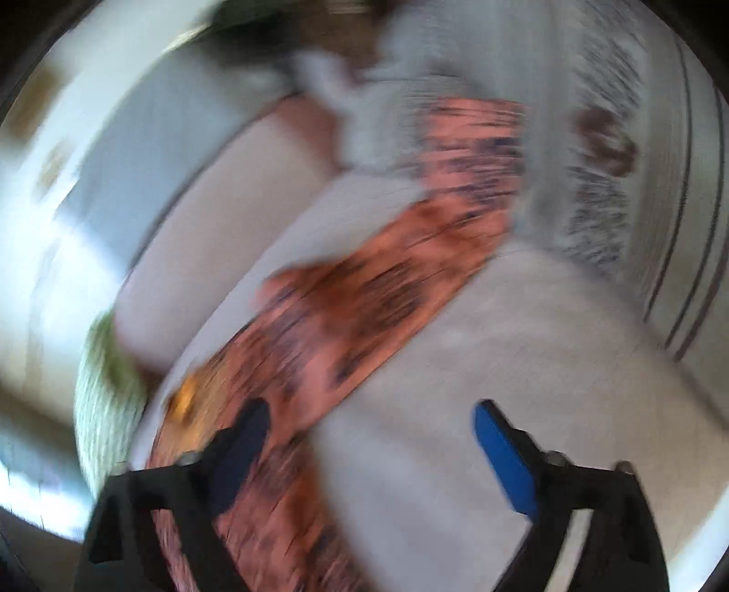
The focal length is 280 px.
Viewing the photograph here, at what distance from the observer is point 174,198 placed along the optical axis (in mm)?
496

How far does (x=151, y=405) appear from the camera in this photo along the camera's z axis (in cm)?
50.6

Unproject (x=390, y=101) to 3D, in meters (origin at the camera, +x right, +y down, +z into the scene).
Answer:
(0.037, -0.322, 0.324)

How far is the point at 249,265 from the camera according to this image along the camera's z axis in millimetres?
544

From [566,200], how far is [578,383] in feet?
0.432

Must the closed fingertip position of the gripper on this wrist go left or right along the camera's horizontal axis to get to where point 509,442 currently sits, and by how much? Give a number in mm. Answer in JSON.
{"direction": "right", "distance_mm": 45}

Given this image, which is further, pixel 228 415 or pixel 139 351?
pixel 139 351

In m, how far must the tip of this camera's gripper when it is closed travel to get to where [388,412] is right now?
0.090

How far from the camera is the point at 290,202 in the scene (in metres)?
0.517

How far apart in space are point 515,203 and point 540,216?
0.088 ft

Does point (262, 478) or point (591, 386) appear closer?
point (591, 386)

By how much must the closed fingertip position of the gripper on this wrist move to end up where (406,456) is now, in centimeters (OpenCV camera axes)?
(2.8, 6.3, 5.5)

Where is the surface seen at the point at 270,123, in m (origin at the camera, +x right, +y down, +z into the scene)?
(-0.199, -0.407, 0.458)

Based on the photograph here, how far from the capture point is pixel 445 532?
140mm

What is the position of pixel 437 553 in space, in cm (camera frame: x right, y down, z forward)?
(4.8, 15.7, 13.4)

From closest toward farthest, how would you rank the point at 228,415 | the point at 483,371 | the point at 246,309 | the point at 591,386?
1. the point at 591,386
2. the point at 483,371
3. the point at 228,415
4. the point at 246,309

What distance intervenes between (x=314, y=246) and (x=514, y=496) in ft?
1.275

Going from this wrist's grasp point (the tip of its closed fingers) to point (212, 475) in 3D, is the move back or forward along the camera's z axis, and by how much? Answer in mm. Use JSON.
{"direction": "back", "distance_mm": 66}

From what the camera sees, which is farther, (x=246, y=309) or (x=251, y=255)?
(x=251, y=255)

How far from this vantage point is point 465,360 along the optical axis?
19.6cm

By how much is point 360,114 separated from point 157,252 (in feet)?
1.691

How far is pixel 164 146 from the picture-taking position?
43.7 centimetres

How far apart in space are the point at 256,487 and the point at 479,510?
21.2cm

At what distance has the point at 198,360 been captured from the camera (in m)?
0.438

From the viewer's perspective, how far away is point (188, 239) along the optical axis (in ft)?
1.631

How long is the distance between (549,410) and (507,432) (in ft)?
0.314

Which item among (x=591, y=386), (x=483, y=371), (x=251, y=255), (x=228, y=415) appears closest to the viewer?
(x=591, y=386)
